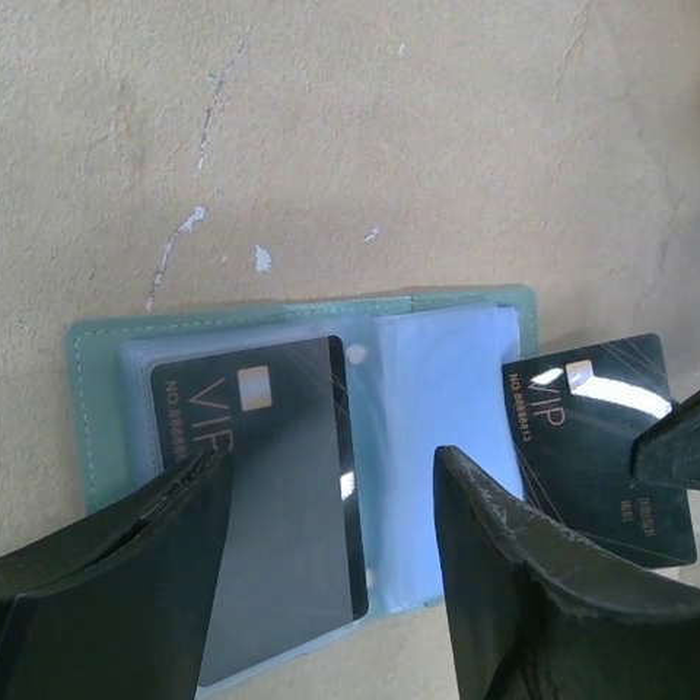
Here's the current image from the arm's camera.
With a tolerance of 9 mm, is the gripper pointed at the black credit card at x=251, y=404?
Nope
